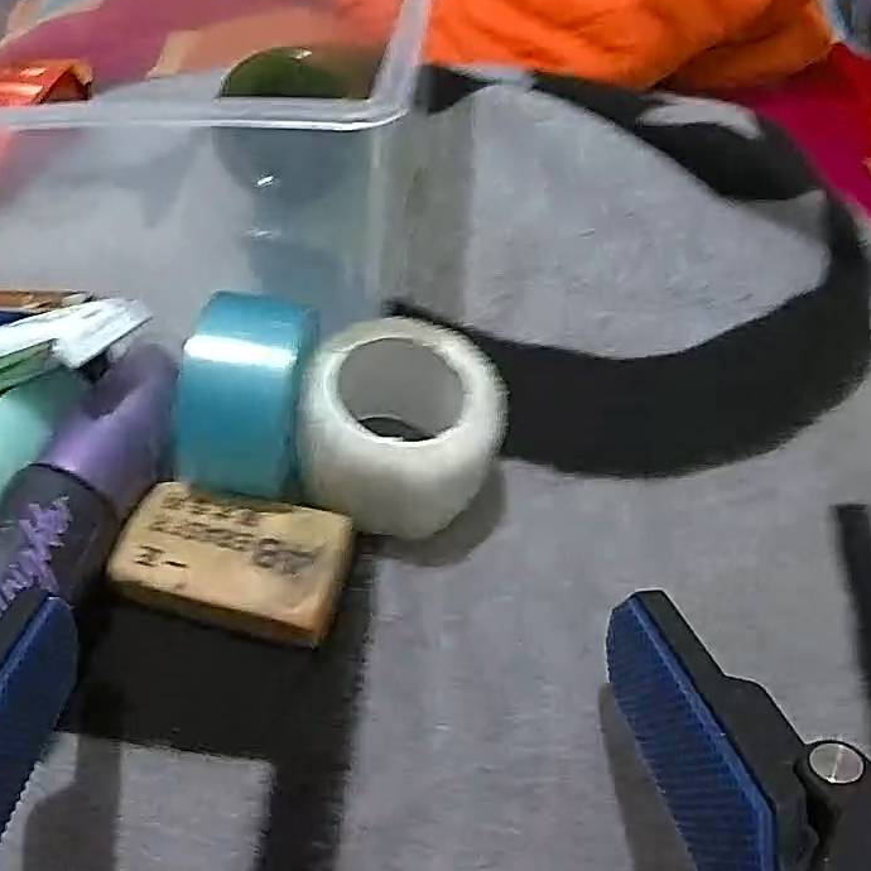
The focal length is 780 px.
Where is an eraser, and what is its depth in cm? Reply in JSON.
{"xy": [232, 558], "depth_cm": 13.6}
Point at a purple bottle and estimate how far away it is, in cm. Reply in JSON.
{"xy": [61, 520], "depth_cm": 12.9}
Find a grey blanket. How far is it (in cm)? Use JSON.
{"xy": [543, 824], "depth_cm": 11.1}
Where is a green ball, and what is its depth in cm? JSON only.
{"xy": [297, 80], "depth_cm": 18.6}
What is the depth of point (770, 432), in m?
0.161
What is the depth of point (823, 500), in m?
0.148
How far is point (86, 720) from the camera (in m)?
0.125
